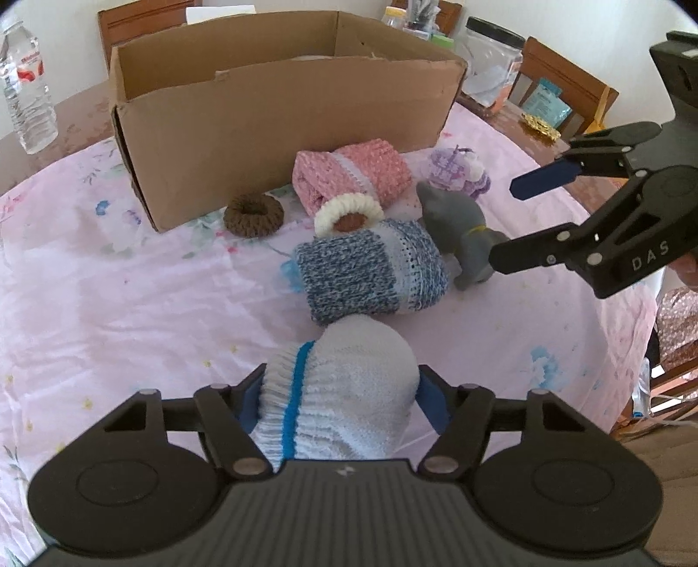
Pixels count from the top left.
depth to pixel 480,434: 6.9 centimetres.
pixel 450,254 z distance from camera: 22.8 centimetres.
pixel 367,214 distance from lens: 20.1 centimetres.
more distant: pixel 240,103 or pixel 354,188: Pixel 354,188.
est. distance pixel 450,254 to pixel 113,213: 27.0 centimetres.
3D dist pixel 437,239 to pixel 354,188: 6.6 centimetres.
spatial distance pixel 240,103 to pixel 480,434: 19.8 centimetres.
pixel 113,213 depth value: 21.1 centimetres.
